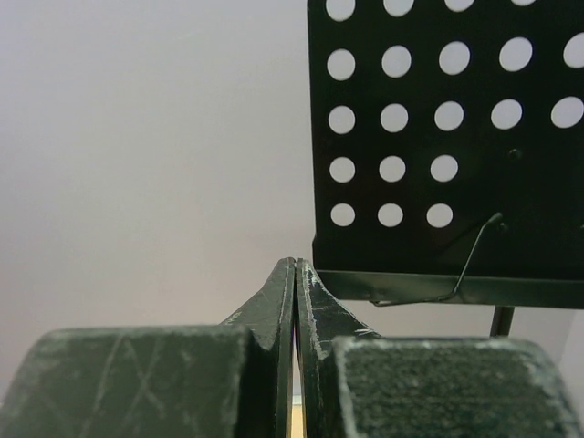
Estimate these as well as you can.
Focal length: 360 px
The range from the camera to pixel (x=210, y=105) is 0.519 m.
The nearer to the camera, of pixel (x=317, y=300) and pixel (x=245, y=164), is pixel (x=317, y=300).
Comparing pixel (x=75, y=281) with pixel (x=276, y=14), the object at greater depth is pixel (x=75, y=281).
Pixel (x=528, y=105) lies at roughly 0.274 m from the camera.
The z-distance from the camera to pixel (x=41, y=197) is 0.582 m.
